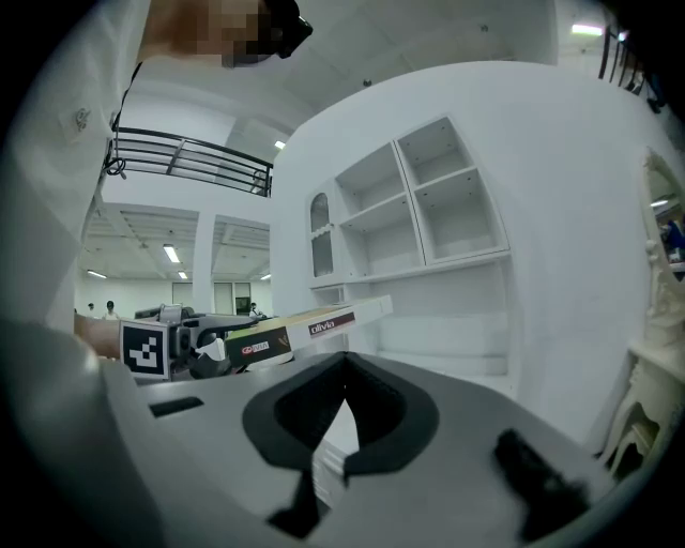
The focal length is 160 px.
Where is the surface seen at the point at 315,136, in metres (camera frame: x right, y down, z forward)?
(-0.369, -1.700, 1.635)

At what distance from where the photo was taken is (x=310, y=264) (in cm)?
101.7

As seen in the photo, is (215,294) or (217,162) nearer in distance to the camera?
(217,162)

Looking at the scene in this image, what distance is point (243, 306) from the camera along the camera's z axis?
4979mm

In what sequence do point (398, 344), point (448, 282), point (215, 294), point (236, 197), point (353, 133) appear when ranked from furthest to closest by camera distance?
1. point (215, 294)
2. point (236, 197)
3. point (353, 133)
4. point (398, 344)
5. point (448, 282)

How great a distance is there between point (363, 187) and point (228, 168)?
2.736 metres

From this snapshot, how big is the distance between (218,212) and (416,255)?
248.2 cm

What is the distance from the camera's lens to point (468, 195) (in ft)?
1.960

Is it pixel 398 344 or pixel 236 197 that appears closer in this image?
pixel 398 344

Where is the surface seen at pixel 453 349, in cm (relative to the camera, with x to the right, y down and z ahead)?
(53.0, 37.2, 66.4)

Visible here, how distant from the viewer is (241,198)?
82.70 inches

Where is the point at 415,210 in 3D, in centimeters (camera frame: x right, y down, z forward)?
(27.9, -25.0, 58.6)

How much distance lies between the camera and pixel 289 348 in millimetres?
170

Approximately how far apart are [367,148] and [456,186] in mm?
858

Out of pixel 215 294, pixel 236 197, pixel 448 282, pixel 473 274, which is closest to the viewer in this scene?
pixel 473 274

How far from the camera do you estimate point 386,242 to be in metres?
0.938

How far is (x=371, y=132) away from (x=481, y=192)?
102.7cm

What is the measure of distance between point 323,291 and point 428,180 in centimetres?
92.9

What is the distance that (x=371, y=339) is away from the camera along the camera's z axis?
3.023ft

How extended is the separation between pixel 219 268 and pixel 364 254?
5182 mm

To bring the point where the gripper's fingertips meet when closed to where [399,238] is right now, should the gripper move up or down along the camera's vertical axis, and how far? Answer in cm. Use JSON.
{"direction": "up", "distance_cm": 25.5}

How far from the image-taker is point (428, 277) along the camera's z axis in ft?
2.547

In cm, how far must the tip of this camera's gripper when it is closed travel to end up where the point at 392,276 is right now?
63.3

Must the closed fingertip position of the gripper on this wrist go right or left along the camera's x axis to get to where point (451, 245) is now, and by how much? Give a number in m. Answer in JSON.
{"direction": "right", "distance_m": 0.522}

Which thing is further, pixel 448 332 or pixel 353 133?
pixel 353 133

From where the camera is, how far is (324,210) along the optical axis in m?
0.951

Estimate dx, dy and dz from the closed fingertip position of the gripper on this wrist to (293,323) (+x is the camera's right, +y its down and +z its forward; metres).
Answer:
(-0.053, 0.006, 0.075)
